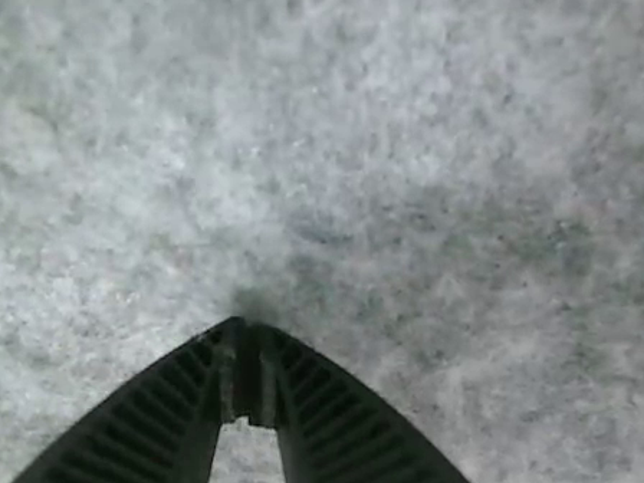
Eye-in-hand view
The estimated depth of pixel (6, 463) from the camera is 13.5 cm.
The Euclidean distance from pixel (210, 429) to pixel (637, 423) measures 8.4 cm.
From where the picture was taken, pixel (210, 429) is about 10.5 cm away.
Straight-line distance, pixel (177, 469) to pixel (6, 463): 6.8 cm.
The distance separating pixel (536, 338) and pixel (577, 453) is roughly 2.9 cm.
